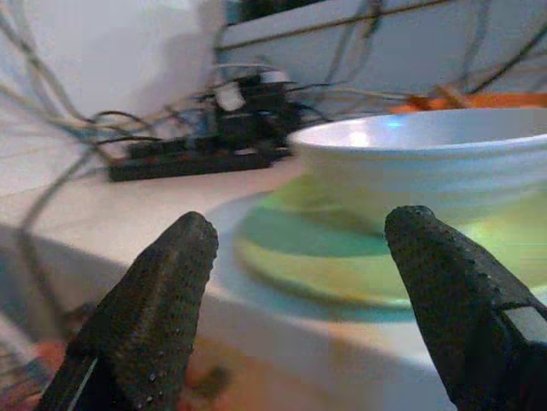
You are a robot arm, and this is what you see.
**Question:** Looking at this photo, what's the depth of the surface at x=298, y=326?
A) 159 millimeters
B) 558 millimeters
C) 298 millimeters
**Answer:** A)

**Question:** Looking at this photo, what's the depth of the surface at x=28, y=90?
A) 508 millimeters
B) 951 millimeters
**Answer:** A)

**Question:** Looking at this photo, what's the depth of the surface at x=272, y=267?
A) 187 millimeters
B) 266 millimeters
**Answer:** A)

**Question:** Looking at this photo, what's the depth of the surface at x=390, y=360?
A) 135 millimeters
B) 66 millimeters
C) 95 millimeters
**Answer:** A)

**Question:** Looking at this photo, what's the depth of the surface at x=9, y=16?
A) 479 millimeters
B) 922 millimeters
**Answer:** A)

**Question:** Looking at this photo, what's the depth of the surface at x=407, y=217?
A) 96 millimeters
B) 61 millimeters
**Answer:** A)

